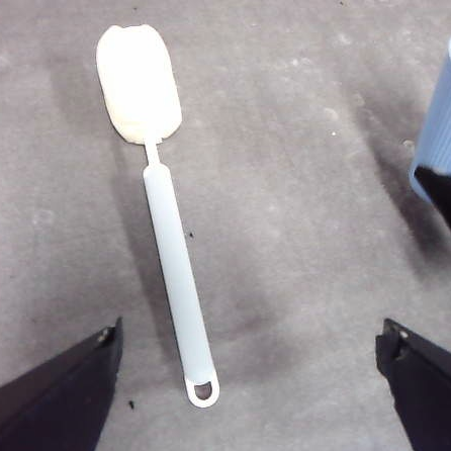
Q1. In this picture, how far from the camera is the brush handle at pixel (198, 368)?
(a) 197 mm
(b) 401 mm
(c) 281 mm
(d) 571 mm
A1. c

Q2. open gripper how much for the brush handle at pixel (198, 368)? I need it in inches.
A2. 0.7 in

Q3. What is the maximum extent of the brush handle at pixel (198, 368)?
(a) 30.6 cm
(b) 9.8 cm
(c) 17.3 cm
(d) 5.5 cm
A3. c

